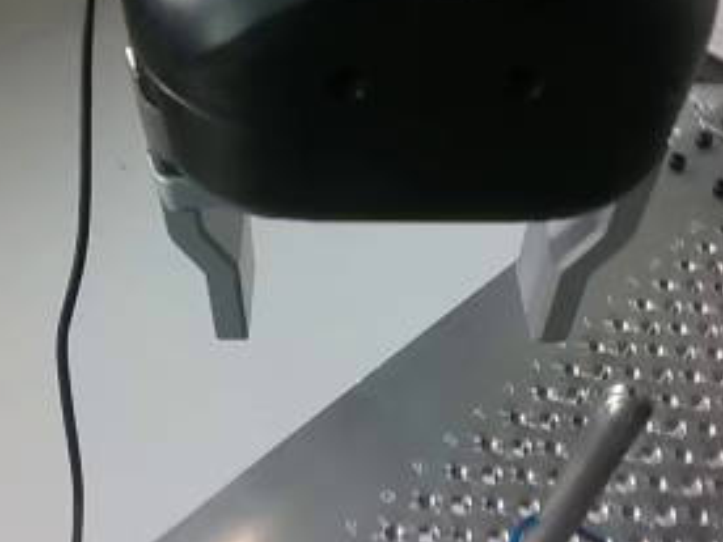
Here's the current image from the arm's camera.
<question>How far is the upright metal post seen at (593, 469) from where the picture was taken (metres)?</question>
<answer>Looks like 0.209m.</answer>
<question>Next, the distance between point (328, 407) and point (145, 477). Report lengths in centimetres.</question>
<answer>About 8.6cm, straight-line.</answer>
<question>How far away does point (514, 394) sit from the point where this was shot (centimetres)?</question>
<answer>37.2cm, roughly.</answer>
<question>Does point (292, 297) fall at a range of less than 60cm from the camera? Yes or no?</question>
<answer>Yes</answer>
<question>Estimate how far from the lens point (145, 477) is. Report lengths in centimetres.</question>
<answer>The camera is 34.6cm from point (145, 477).</answer>
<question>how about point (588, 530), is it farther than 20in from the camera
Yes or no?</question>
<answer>No</answer>
